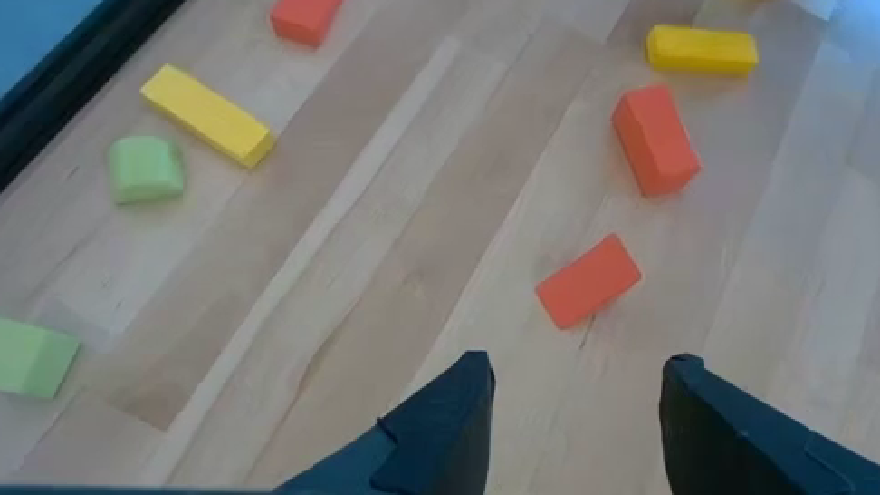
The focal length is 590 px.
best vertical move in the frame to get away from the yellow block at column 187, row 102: down
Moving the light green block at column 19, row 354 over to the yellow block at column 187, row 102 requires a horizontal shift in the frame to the right.
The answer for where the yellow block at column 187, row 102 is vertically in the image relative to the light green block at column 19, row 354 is up.
